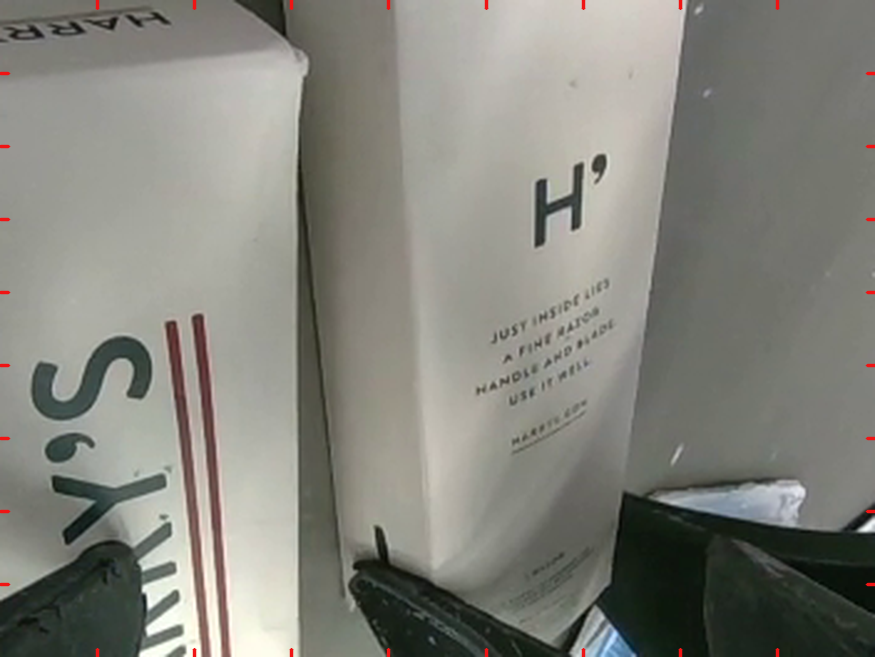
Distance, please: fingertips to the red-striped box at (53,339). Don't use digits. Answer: six centimetres
